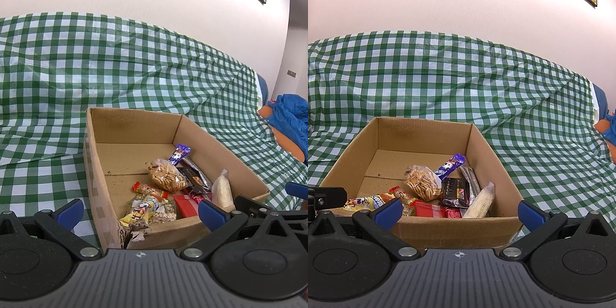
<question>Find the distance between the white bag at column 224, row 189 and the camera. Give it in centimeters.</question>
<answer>roughly 32.7cm</answer>
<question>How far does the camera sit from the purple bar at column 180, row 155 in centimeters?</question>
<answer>roughly 42.1cm</answer>
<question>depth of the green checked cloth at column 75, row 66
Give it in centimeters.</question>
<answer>roughly 53.6cm</answer>
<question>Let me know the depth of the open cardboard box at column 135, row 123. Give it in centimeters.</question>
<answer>roughly 46.6cm</answer>
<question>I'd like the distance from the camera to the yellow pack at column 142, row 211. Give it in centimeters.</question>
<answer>roughly 21.6cm</answer>
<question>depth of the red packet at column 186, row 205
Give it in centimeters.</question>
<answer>roughly 30.8cm</answer>
